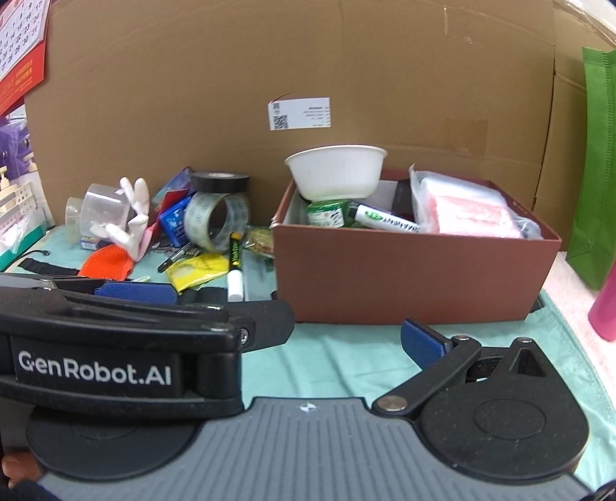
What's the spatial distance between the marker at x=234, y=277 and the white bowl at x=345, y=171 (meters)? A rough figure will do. approx. 0.17 meters
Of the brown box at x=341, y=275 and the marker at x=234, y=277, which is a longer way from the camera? the marker
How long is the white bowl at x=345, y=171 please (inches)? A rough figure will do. approx. 4 inches
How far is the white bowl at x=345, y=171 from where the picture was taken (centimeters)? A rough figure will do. approx. 28 centimeters
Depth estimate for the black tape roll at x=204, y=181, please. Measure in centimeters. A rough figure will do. approx. 34 centimeters
